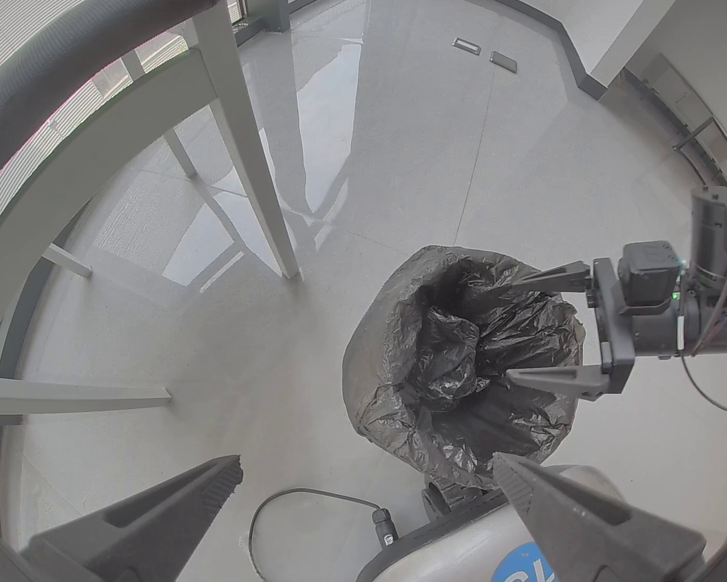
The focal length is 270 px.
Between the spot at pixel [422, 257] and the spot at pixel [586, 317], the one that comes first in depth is the spot at pixel [422, 257].
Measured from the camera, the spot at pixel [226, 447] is 38.1 centimeters away.
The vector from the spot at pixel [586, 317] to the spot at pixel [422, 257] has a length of 55.0 centimeters.
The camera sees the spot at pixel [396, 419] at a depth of 20.4 centimeters.
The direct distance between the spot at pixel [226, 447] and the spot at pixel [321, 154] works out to 63.3 centimeters.
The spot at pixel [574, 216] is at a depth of 63.8 centimeters.
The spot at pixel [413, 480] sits 39.3 centimeters from the camera.
